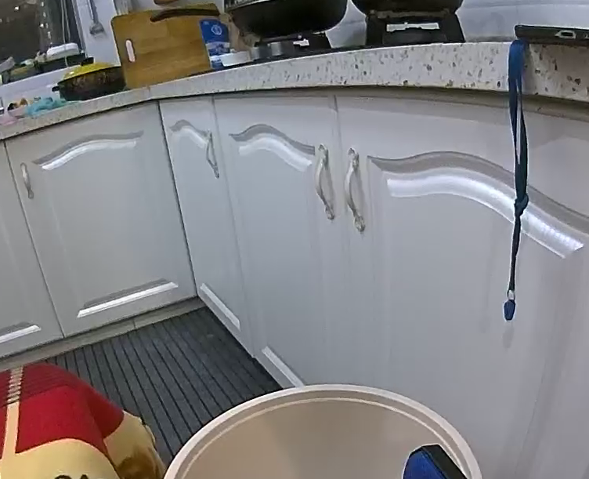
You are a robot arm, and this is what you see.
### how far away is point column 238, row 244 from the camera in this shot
Looking through the camera, point column 238, row 244 is about 43.1 inches away.

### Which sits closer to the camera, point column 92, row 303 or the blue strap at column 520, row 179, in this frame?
In the depth comparison of point column 92, row 303 and the blue strap at column 520, row 179, the closer one is the blue strap at column 520, row 179.

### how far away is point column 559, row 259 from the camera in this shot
The distance between the lens and point column 559, row 259 is 14.7 inches.

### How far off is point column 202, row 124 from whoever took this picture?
The camera sees point column 202, row 124 at a depth of 42.5 inches.

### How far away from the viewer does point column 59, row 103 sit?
In camera coordinates, point column 59, row 103 has a depth of 49.8 inches.

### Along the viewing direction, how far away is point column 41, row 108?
Point column 41, row 108 lies at roughly 48.9 inches from the camera.

